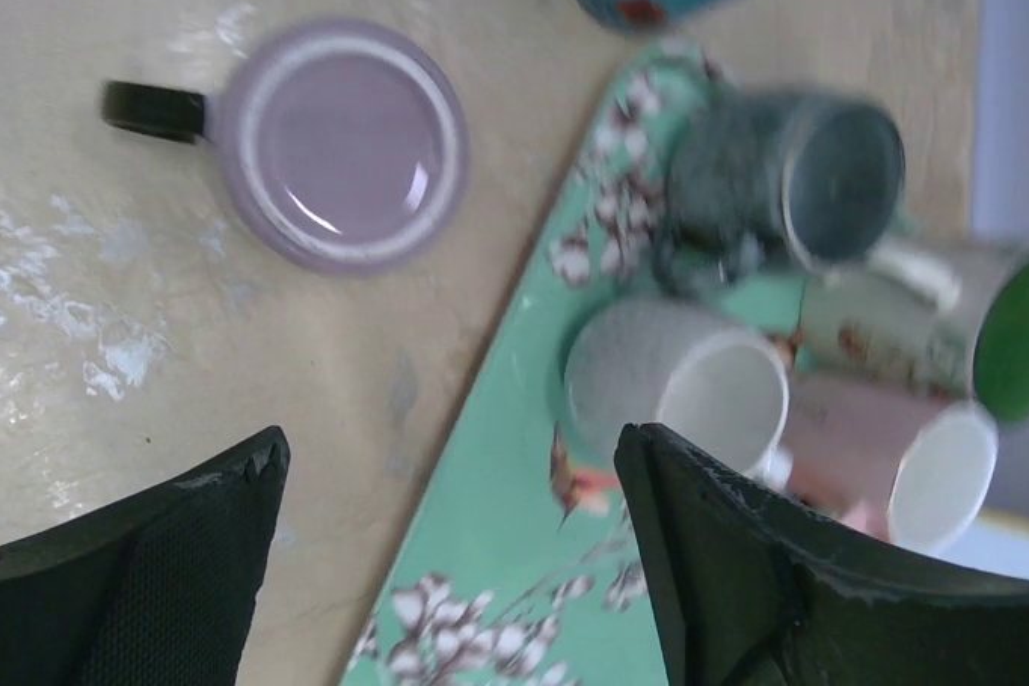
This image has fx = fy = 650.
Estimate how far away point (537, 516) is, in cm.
37.0
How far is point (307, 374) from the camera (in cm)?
30.3
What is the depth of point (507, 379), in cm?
34.3
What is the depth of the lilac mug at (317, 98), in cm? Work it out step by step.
Physical size ≈ 7.2 cm
Edges: (235, 206), (374, 24)
Apparent size = √((374 - 235)² + (206 - 24)²) = 229 px
Distance = focal length · physical size / apparent size = 650 · 7.2 / 229 = 20.4 cm
